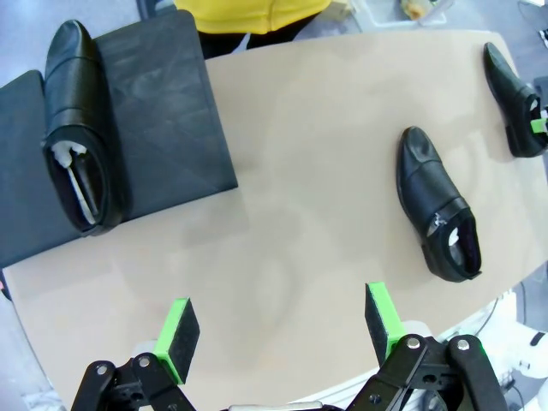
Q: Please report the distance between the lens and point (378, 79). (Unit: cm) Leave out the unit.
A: 49.8
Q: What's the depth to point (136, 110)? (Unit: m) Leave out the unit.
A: 0.351
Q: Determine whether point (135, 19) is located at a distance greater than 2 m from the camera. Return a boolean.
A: False
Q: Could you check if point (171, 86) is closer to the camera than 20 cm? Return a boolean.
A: False
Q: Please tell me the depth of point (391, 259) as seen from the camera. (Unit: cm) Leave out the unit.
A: 50.6
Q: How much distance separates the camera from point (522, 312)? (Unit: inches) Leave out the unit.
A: 63.2
